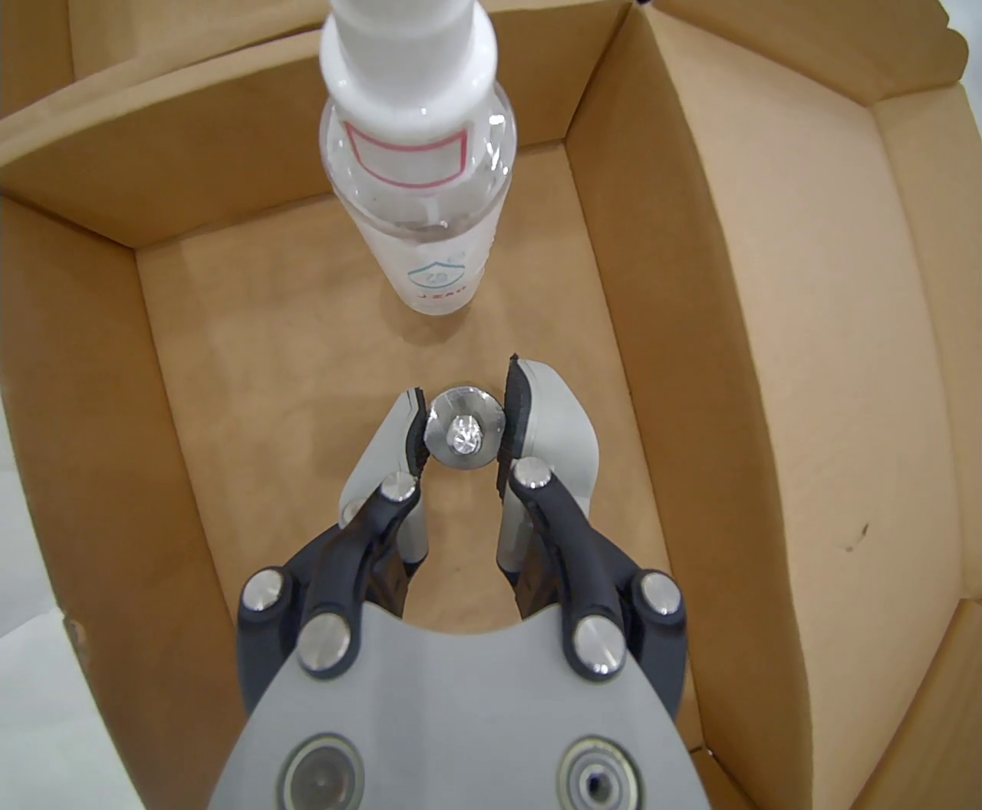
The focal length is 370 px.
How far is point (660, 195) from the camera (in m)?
0.121
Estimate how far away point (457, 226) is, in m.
0.078
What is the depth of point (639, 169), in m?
0.127
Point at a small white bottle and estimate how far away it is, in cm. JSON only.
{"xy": [417, 125], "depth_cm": 5.3}
